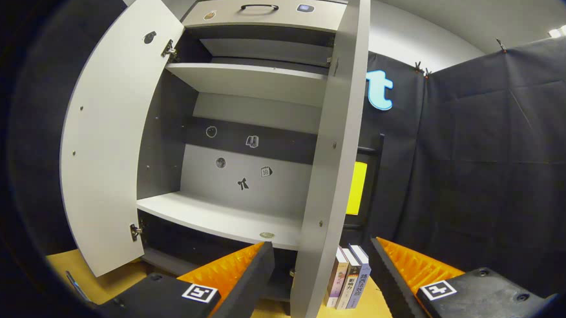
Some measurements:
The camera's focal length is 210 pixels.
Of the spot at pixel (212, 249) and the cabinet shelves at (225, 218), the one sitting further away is the spot at pixel (212, 249).
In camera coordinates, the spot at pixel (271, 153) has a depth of 74.8 centimeters.
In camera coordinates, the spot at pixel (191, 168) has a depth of 76.3 centimeters.
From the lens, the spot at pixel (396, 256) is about 10.1 centimeters away.
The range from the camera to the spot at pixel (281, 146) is 74.6 centimeters.
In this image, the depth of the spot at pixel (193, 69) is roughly 49.6 centimeters.
